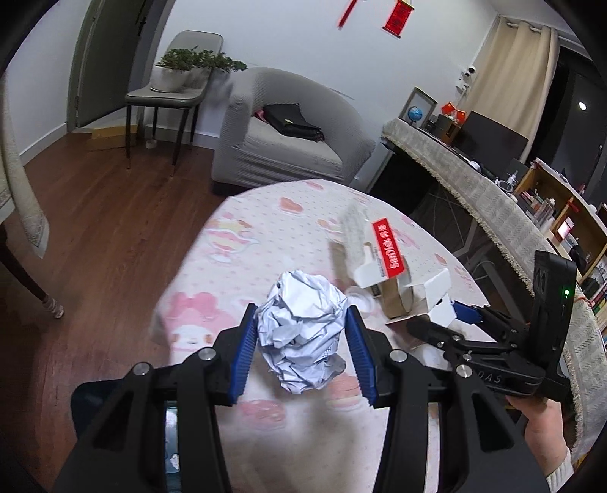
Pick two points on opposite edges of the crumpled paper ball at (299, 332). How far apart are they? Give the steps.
Actual span ≈ 3.9 cm
Edges: (257, 329), (340, 335)
Span in the image = sqrt((340 - 257)^2 + (335 - 329)^2) = 83 px
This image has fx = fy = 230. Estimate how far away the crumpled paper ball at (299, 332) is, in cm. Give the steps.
Depth = focal length * actual span / span in the image = 230 * 3.9 / 83 = 10.8 cm
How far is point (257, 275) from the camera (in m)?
0.192
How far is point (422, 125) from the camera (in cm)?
141.2
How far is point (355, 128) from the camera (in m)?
1.016
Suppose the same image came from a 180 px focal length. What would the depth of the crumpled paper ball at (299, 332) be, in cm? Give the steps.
Depth = focal length * actual span / span in the image = 180 * 3.9 / 83 = 8.5 cm
